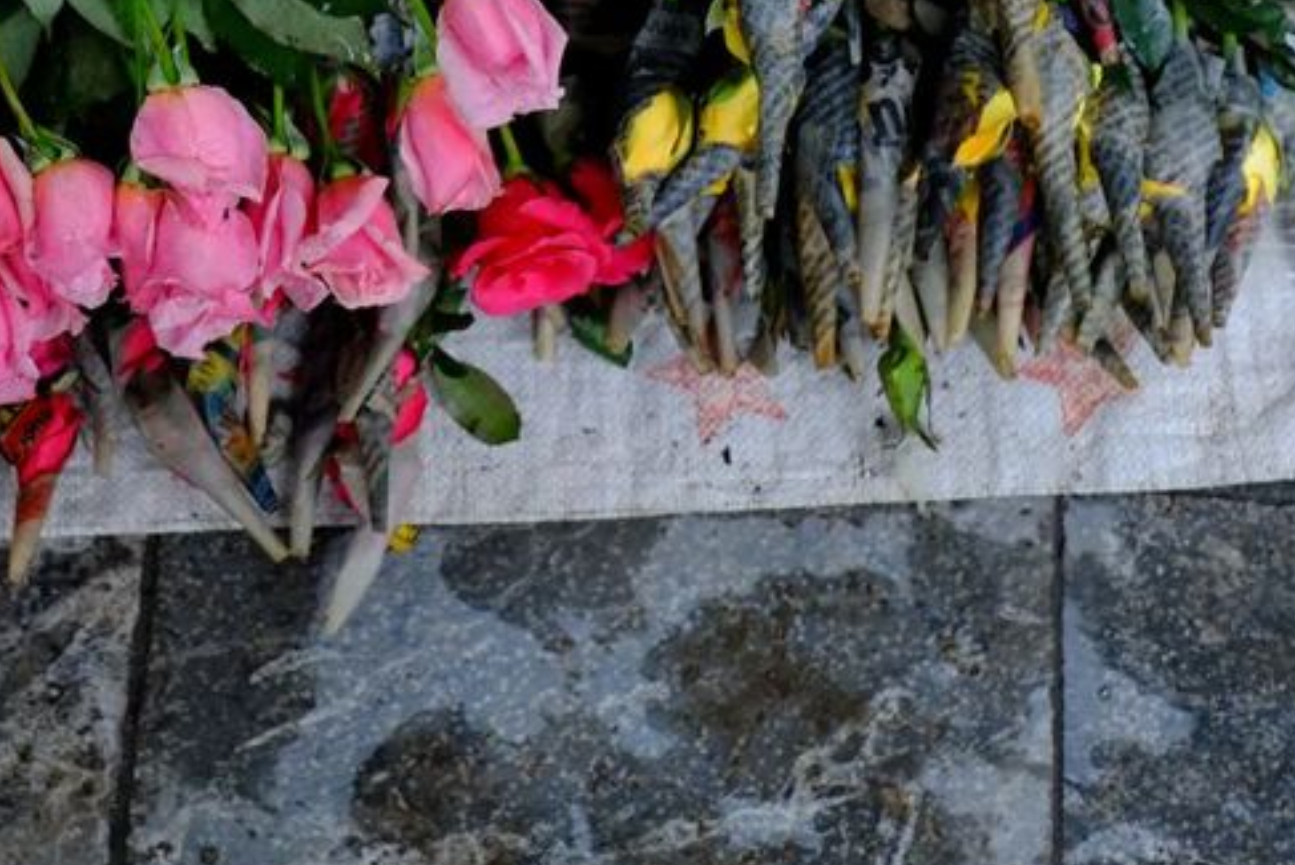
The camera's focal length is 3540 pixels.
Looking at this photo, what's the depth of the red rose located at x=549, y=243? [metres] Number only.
1.054
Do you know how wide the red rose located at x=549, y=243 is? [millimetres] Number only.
54
